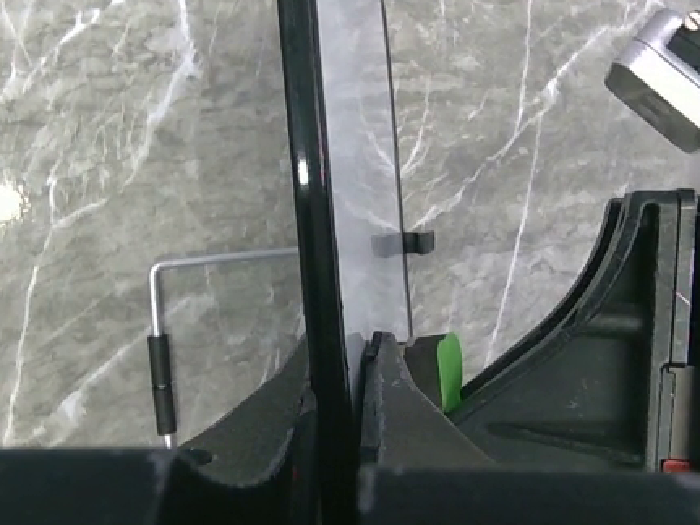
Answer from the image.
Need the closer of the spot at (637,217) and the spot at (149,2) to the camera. The spot at (637,217).
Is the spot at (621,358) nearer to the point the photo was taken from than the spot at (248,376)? Yes.
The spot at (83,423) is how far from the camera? 33.4cm.
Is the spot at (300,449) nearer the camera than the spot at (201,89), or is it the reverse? The spot at (300,449).
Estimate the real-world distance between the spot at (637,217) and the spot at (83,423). 28.8cm.
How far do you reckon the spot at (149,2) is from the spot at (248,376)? 21.3cm.
